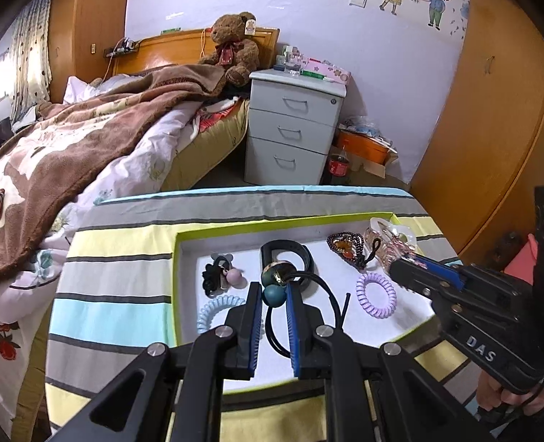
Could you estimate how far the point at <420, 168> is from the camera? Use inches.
45.9 inches

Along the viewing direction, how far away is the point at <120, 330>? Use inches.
6.0 inches

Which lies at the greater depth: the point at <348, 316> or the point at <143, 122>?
The point at <143, 122>

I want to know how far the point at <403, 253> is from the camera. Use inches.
8.6 inches

